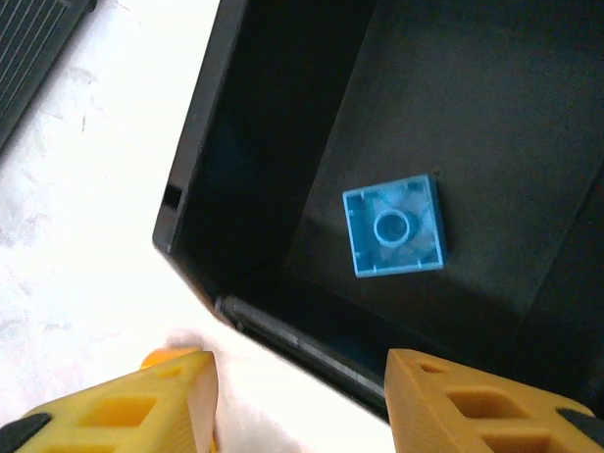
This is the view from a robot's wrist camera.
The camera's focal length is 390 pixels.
In camera coordinates, the blue brick near 392,227 has a depth of 14.1 cm.
In this photo, of pixel 355,441 and pixel 520,22, the one closer to the camera is pixel 520,22.
Going straight from pixel 245,45 to the blue brick near 392,227 covers 7.8 cm.
Between pixel 355,441 and pixel 101,357, the distance is 17.5 cm.
